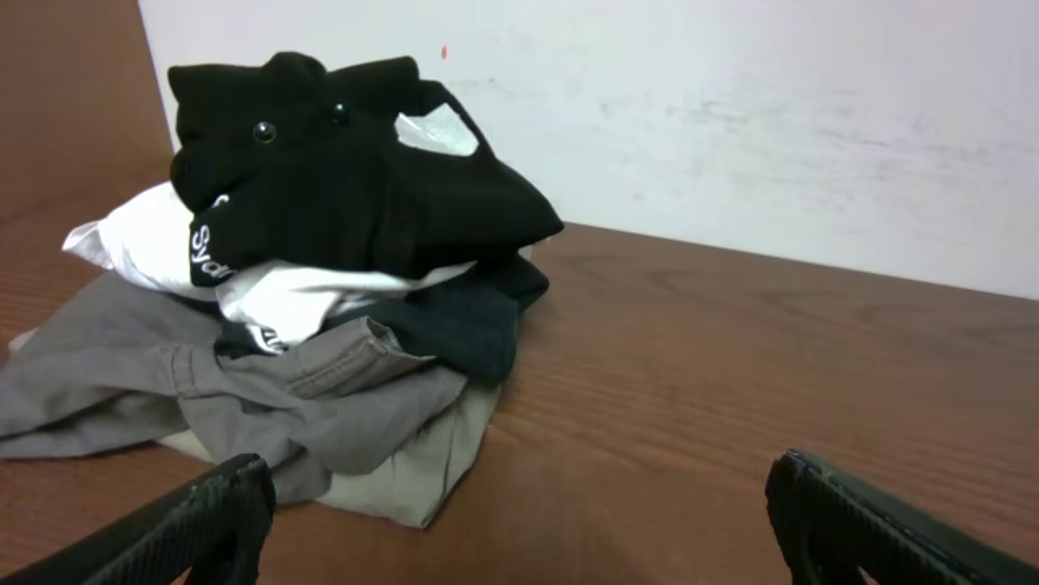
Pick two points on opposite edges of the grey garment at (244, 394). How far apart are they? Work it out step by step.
Actual size ~ 21.8 cm
Edge pixels: (12, 358), (422, 423)
Apparent size = sqrt((422 - 12)**2 + (423 - 358)**2) = 415 px
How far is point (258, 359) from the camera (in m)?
0.244
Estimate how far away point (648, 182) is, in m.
0.590
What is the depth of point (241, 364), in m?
0.243
